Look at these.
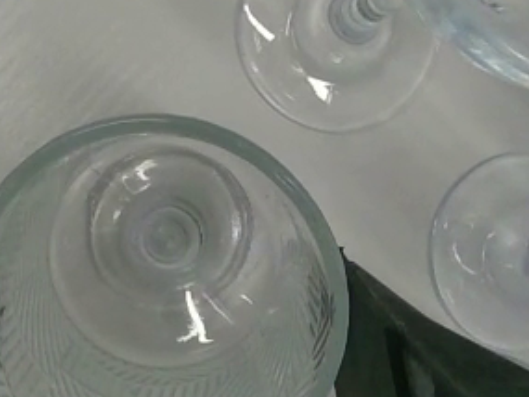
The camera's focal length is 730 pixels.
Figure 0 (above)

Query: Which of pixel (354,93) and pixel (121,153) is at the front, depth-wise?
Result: Pixel (121,153).
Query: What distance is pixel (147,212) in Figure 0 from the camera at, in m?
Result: Roughly 0.15 m.
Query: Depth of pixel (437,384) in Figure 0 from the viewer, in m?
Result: Roughly 0.09 m.
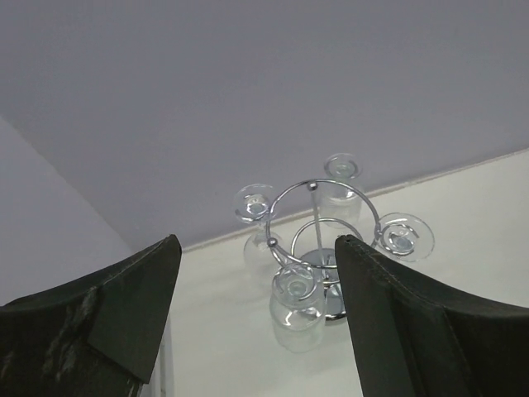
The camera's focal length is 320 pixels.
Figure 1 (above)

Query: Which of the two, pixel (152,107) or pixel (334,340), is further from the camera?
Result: Pixel (334,340).
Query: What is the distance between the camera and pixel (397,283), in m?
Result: Roughly 0.09 m.
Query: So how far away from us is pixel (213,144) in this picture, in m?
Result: Roughly 0.53 m.
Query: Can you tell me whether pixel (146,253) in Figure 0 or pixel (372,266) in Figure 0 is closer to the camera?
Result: Pixel (146,253) in Figure 0.
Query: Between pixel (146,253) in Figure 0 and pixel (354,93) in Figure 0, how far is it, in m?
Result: Roughly 0.12 m.
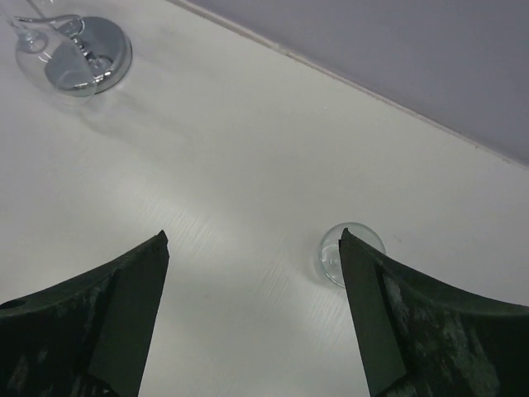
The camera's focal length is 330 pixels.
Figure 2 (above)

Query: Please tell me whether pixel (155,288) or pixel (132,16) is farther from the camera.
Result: Pixel (132,16).
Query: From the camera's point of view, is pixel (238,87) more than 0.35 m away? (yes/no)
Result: Yes.
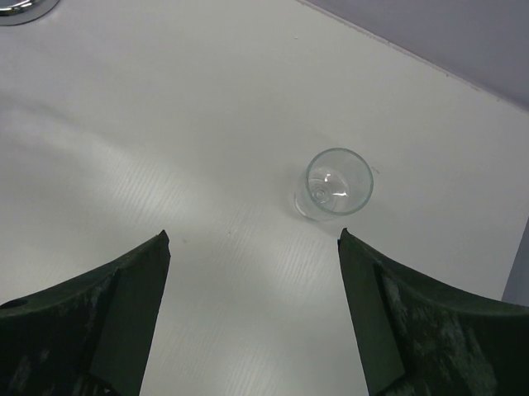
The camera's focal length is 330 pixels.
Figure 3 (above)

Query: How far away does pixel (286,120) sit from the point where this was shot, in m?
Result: Roughly 0.44 m.
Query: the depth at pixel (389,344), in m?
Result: Roughly 0.09 m.
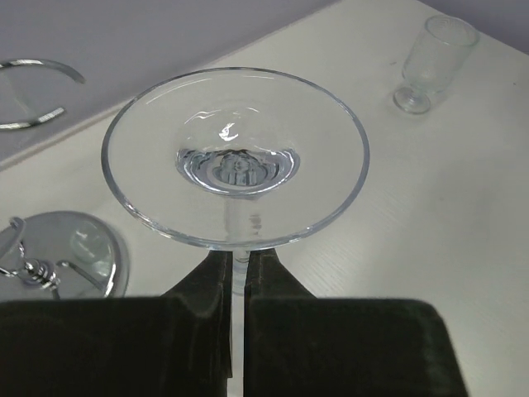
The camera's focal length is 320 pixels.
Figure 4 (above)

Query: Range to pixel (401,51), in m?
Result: Roughly 0.56 m.
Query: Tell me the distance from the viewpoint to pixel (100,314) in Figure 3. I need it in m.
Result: Roughly 0.09 m.
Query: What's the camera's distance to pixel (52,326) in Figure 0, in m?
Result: Roughly 0.14 m.
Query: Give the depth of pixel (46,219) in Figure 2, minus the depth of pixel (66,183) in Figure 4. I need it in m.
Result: 0.10 m.
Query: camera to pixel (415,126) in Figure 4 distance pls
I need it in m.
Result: Roughly 0.46 m.
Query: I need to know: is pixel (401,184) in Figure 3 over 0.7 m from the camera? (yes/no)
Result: No.
